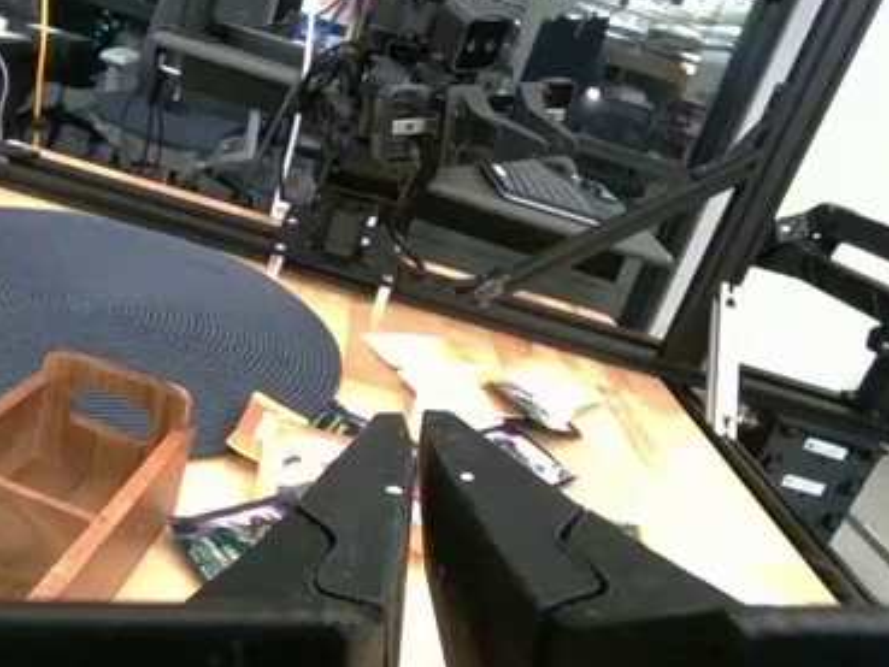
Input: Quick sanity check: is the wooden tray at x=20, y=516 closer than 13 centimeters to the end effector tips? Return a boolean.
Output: False
